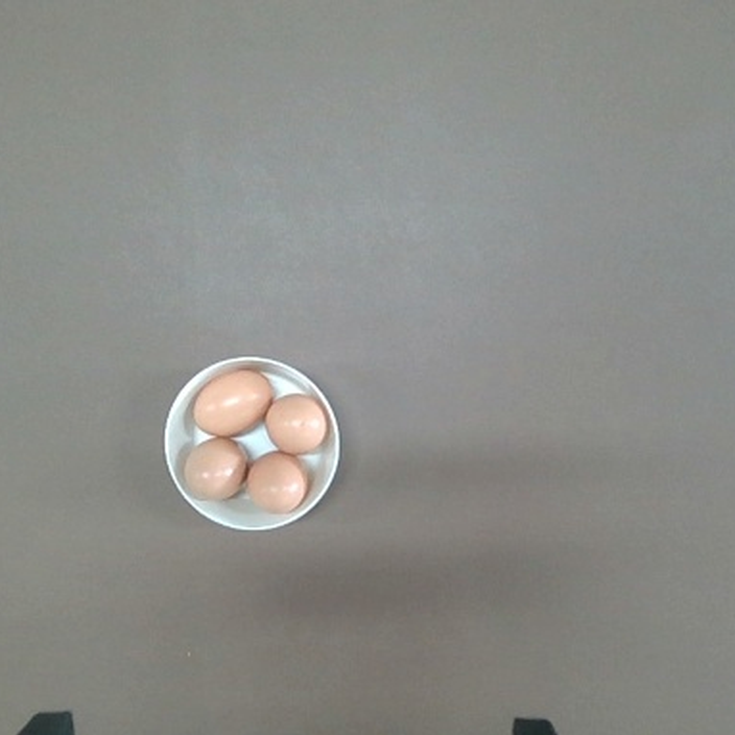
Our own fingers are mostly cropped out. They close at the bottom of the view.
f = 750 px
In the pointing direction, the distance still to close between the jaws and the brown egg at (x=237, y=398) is thirty-six centimetres.
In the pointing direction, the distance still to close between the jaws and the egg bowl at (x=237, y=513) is thirty-six centimetres.
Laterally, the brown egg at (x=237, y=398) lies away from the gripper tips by six centimetres to the left.
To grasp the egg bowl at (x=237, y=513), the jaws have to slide left.
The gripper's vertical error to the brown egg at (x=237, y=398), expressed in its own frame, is six centimetres up.
